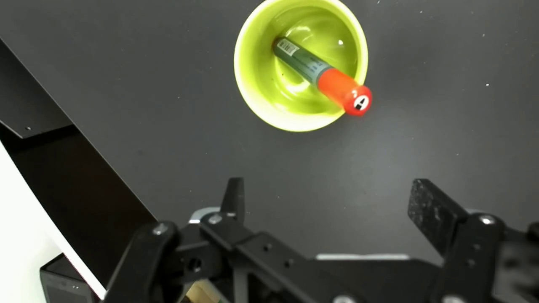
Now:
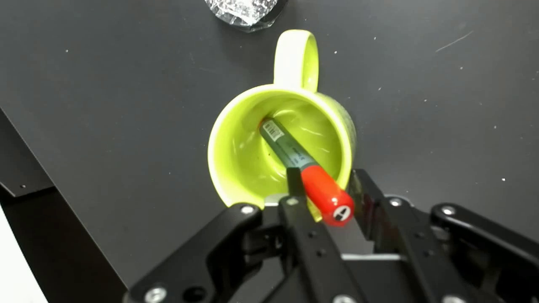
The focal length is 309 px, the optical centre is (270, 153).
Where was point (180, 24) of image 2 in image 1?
out of view
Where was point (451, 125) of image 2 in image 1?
[444, 36]
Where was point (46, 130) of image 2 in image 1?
[53, 62]
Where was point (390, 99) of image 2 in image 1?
[388, 13]
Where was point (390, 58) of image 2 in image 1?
out of view
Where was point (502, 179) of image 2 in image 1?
[487, 86]
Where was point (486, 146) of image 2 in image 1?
[474, 55]
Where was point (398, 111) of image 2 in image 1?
[396, 25]
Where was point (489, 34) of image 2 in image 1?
out of view
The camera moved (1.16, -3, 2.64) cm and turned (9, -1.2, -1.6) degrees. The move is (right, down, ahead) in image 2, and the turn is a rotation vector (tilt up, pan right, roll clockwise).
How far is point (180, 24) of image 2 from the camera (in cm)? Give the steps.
In image 1: out of view, so can't triangulate
Depth by eye ~ 29.2 cm
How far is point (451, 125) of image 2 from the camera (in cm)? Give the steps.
In image 1: (444, 36)
Lens distortion: small
Corrected for the turn = (444, 36) rotated by (-9, 1.2, 1.6) degrees = (447, 92)
Shift in y = 92 - 125 = -33 px
Pixels from centre = 92 - 153 = -61 px
Depth = (focal length * move down - pixels from centre * move ahead) / shift = (309 * (-3) - (-61) * 2.64) / (-33) = (-927 - (-161.04)) / (-33) = -765.96 / (-33) = 23.2 cm
